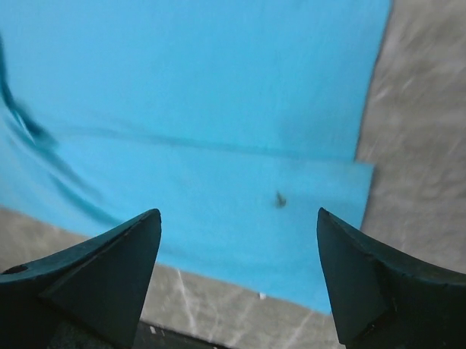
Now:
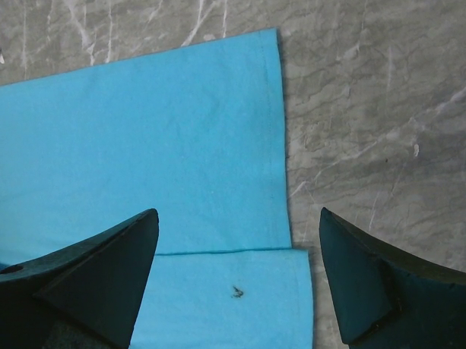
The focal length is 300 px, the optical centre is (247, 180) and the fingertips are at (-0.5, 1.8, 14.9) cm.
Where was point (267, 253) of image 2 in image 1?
[324, 163]
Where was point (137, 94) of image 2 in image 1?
out of view
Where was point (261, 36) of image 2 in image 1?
out of view
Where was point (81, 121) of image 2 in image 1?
out of view
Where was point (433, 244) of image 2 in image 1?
out of view
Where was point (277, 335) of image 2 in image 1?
[311, 255]
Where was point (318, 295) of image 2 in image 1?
[368, 221]
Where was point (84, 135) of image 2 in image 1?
out of view
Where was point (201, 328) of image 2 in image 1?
[230, 233]
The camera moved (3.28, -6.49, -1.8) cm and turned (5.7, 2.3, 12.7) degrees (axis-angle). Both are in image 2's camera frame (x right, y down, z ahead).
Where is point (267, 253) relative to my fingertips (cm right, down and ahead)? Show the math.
Match in image 1: (324, 163)
Lens distortion: small
With the camera's turn undone = (324, 163) rotated by (-5.7, -2.3, -12.7) degrees = (309, 178)
Parallax in y = 178 - 253 = -75 px
Pixels from centre = 178 - 180 = -2 px
Depth = (focal length * move down - pixels from centre * move ahead) / parallax = (300 * (-6.49) - (-2) * (-1.8)) / (-75) = (-1947 - 3.6) / (-75) = -1950.6 / (-75) = 26.0 cm
Right of the camera = (x - centre x) * depth / focal length = (267 - 247) * 26.0 / 300 = 1.7 cm
Down from the camera = (y - centre y) * depth / focal length = (253 - 180) * 26.0 / 300 = 6.3 cm
Offset = (right, down, depth) - fingertips = (1.7, 6.3, 26.0) - (-0.5, 1.8, 14.9) = (2.2, 4.5, 11.1) cm
Between the fingers? no
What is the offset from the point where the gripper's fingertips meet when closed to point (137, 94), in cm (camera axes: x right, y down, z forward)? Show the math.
Match in image 1: out of view, so can't triangulate
Depth ≈ 25.1 cm
Right of the camera = (x - centre x) * depth / focal length = (137 - 247) * 25.1 / 300 = -9.2 cm
Down from the camera = (y - centre y) * depth / focal length = (94 - 180) * 25.1 / 300 = -7.2 cm
Offset = (right, down, depth) - fingertips = (-9.2, -7.2, 25.1) - (-0.5, 1.8, 14.9) = (-8.7, -9.0, 10.2) cm
Between the fingers? no
